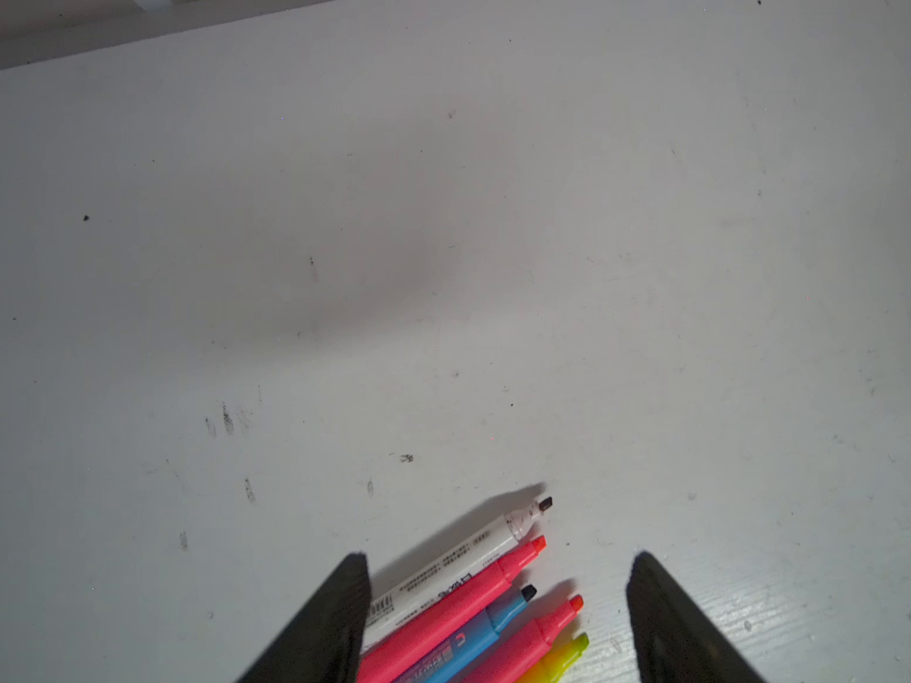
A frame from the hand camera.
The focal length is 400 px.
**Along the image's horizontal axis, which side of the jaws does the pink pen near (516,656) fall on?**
right

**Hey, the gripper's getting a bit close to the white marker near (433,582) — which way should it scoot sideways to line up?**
left

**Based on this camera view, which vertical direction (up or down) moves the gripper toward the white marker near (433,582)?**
down

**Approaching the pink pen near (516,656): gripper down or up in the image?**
down

